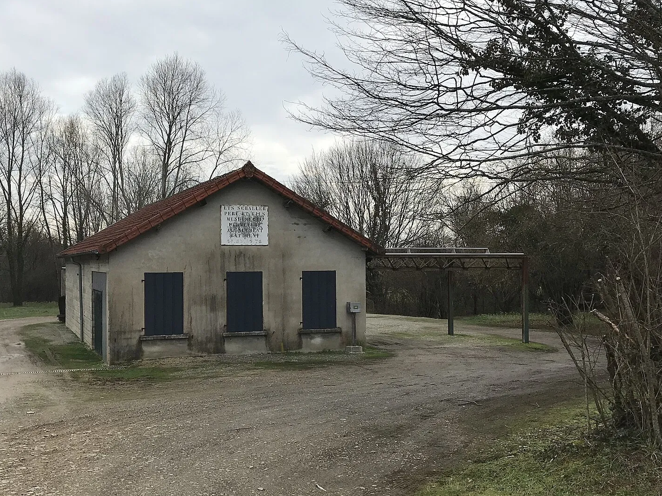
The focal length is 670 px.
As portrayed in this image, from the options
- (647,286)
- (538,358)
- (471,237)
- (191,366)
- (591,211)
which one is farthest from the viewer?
(471,237)

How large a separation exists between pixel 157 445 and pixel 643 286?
5399 millimetres

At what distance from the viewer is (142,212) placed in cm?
2080

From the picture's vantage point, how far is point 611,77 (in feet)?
24.4

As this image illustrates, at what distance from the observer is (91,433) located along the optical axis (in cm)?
820

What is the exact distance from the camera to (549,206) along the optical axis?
2617cm

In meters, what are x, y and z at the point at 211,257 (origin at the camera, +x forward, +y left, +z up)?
(15.66, 2.83, -0.22)

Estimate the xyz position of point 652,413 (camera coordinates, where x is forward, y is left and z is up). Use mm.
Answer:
(6317, -2924, -1514)

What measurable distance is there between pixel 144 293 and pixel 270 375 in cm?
385

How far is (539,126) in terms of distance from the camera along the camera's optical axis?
25.9 feet

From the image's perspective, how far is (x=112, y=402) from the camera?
1027 centimetres

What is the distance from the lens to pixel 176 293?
1529 centimetres

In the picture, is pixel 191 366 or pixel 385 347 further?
pixel 385 347

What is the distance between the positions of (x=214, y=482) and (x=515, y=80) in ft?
17.6

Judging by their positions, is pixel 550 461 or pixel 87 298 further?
pixel 87 298

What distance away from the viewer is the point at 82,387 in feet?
38.1

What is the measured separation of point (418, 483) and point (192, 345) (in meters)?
9.83

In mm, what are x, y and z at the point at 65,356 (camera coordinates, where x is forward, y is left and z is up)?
(15700, 6387, -2626)

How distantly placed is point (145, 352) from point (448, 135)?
31.9 feet

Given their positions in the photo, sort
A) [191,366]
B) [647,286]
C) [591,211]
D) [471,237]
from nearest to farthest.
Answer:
[647,286] → [591,211] → [191,366] → [471,237]

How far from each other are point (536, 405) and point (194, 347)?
318 inches

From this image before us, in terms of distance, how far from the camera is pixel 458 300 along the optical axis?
1433 inches
